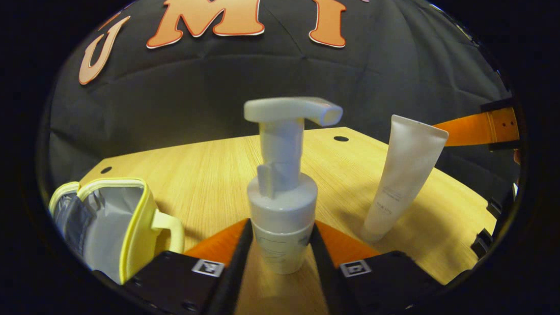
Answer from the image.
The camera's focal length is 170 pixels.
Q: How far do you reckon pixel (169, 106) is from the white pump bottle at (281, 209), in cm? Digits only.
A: 52.1
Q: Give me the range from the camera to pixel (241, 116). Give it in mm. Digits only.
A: 510
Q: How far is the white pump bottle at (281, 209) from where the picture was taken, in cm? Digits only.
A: 8.6
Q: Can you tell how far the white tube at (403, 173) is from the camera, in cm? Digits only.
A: 11.7
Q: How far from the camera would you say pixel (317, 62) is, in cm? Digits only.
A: 46.6
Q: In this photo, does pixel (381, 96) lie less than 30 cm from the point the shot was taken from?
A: nope
